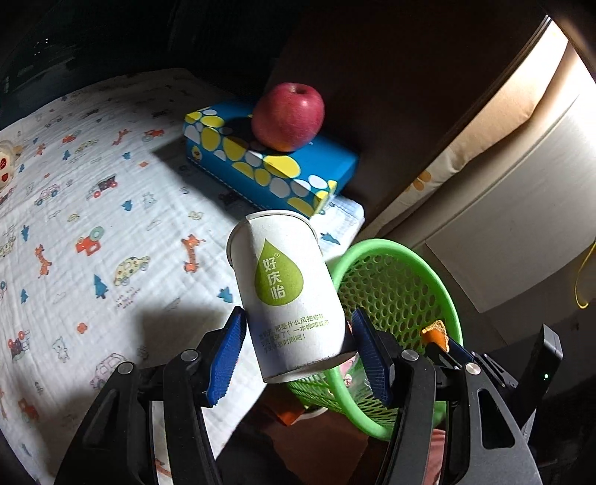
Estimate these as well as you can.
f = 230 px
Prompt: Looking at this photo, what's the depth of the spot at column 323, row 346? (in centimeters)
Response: 9.7

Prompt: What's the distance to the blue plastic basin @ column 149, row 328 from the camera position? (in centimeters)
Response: No blue plastic basin in this image.

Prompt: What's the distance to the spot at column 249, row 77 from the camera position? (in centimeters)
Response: 45.4

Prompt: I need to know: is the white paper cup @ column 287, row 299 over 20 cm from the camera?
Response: Nope.

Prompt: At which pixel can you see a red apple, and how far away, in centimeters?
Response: column 288, row 116, 21.2 cm

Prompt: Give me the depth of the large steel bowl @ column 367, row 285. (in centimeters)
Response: No large steel bowl in view.

